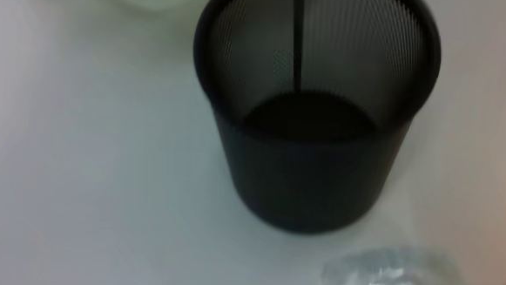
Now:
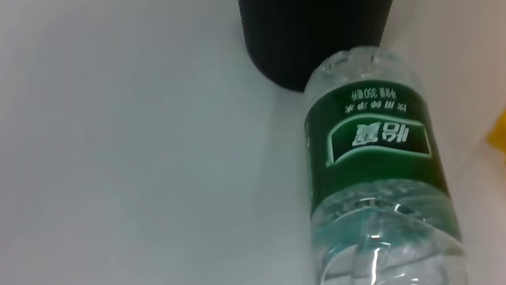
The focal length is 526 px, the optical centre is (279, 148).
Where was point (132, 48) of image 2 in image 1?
[101, 182]
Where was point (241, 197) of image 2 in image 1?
out of view
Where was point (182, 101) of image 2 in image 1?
[154, 248]
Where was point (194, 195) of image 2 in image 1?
out of view
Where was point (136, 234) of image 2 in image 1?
out of view
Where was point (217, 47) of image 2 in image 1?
[198, 182]
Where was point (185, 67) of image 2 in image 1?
[159, 206]
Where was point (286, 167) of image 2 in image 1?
out of view
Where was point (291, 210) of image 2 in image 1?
out of view
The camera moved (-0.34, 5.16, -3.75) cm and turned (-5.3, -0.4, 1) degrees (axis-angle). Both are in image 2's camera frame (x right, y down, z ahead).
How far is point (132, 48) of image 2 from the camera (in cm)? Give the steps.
Match in image 1: (101, 182)
Lens distortion: small
With the camera's turn undone = (101, 182) rotated by (5.3, 0.4, -1) degrees = (106, 136)
Parallax in y = 136 - 48 = 88 px
Pixels from centre = 136 - 148 = -12 px
Depth = (focal length * move down - pixels from centre * move ahead) / parallax = (526 * 5.16 - (-12) * (-3.75)) / 88 = (2714.16 - 45) / 88 = 2669.16 / 88 = 30.3 cm
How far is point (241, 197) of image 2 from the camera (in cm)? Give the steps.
Match in image 1: out of view, so can't triangulate
Depth by eye ≈ 27.6 cm
